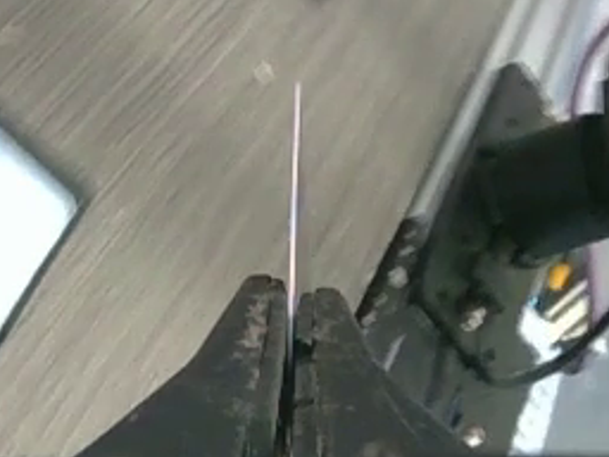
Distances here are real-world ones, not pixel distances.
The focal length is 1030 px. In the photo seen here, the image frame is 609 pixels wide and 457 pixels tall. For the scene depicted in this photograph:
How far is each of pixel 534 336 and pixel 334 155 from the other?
15.2 cm

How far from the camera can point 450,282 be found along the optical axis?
1.587 feet

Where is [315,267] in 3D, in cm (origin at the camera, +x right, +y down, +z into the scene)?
(0.5, 1.6, 42.6)

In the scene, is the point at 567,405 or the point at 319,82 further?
the point at 567,405

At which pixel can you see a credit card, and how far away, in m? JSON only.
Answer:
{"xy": [296, 184], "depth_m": 0.428}

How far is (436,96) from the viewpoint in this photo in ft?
1.765

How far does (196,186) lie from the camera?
0.388m

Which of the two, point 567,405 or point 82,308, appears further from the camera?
point 567,405

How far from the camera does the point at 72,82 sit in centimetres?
35.7

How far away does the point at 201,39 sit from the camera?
41.2 cm

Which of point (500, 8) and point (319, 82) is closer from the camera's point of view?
point (319, 82)

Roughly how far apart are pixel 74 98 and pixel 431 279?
19.3 centimetres

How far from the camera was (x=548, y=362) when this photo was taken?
1.729 ft

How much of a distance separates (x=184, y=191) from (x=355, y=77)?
5.35 inches

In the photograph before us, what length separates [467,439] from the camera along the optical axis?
467mm

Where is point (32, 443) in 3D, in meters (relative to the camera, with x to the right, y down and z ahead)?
(-0.081, 0.063, 0.307)

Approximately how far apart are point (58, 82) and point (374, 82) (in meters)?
0.190

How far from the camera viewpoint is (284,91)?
44.3 cm
